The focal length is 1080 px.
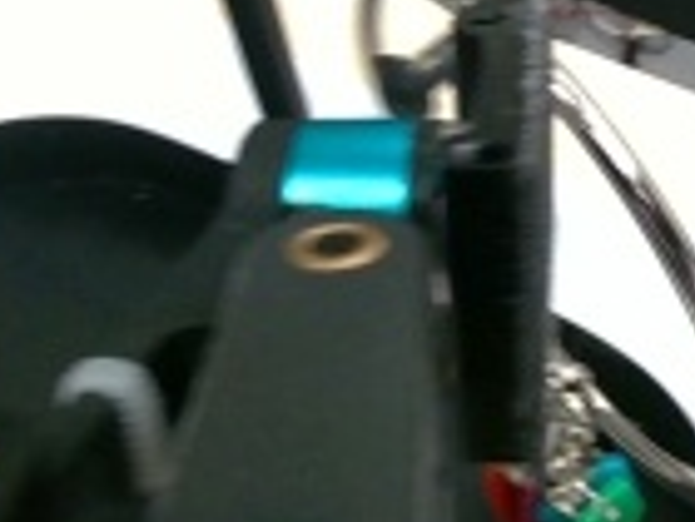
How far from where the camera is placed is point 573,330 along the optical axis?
0.907 ft

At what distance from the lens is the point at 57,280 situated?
360 mm

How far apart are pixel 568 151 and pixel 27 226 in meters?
0.18

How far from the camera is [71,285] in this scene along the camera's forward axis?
0.36m

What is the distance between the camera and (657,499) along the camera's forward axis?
0.885 feet

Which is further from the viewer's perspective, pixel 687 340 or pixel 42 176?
pixel 42 176

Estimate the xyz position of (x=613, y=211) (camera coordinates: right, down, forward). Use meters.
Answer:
(0.087, -0.016, 0.348)

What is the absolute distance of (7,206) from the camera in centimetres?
38.3

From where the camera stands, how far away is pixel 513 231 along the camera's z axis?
8.6 centimetres

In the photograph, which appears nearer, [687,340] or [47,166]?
[687,340]

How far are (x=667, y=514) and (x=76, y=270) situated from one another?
196 millimetres

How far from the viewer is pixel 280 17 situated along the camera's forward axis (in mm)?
239

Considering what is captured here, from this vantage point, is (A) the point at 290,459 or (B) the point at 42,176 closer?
(A) the point at 290,459

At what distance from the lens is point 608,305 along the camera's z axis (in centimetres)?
32.5

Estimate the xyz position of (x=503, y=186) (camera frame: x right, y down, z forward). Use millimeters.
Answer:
(12, -6, 85)

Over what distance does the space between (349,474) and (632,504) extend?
0.22 m

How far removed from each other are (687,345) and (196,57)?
0.22 meters
